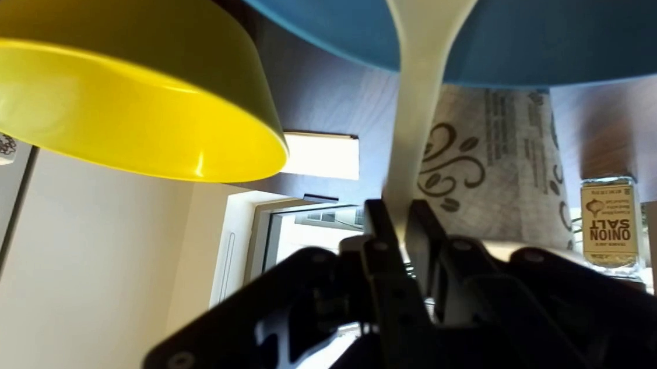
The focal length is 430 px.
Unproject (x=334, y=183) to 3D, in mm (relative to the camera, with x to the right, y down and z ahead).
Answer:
(8, -2, 530)

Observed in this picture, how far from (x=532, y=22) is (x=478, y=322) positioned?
0.094m

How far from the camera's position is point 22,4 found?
0.162 meters

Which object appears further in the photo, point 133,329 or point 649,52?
point 133,329

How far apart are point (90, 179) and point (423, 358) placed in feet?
5.682

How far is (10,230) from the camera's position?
1.364 meters

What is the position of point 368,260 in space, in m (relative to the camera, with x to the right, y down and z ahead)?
(0.011, 0.022, 0.122)

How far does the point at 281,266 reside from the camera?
0.382 feet

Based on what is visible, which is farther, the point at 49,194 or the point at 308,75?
the point at 49,194

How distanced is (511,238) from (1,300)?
163.0cm

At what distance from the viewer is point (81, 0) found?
166 mm

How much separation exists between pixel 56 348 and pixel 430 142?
1632 mm

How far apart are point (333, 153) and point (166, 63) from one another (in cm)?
26.8

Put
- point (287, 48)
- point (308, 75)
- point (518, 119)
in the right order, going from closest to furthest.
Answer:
point (518, 119) < point (287, 48) < point (308, 75)

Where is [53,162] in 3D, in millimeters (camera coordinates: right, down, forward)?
(-969, -77, 1483)

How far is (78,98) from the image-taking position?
10.89 inches

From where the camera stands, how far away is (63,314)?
56.14 inches

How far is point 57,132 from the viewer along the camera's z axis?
27.4 cm

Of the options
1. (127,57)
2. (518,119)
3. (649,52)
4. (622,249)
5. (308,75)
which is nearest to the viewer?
(649,52)

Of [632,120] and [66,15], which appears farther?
[632,120]

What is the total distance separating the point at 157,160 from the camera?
0.305 m

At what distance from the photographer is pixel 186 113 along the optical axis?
305mm

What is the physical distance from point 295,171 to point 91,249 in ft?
4.353
